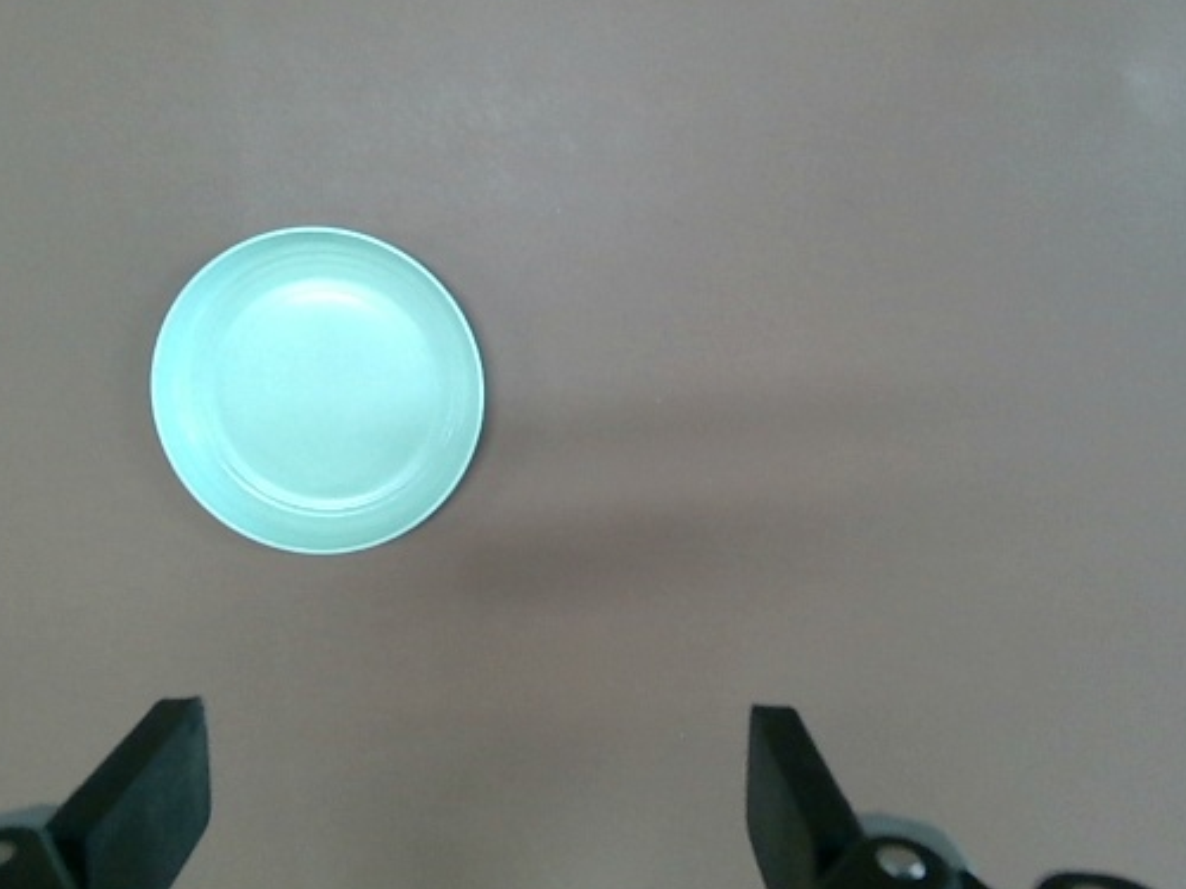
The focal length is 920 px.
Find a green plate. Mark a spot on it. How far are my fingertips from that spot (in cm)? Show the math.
Where the fingertips would meet: pixel (486, 724), depth ≈ 16.4 cm
Green plate: pixel (319, 394), depth ≈ 56.8 cm
Forward = object depth - fingertip depth = 56.8 - 16.4 = 40.4 cm
Right of the fingertips ≈ -13.0 cm
Down from the fingertips ≈ -5.7 cm
Straight-line distance = √(forward² + right² + down²) = √(40.4² + (-13.0)² + (-5.7)²) = 42.8 cm
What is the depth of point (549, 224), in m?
0.560
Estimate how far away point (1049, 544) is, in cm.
59.3
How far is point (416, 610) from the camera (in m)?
0.593
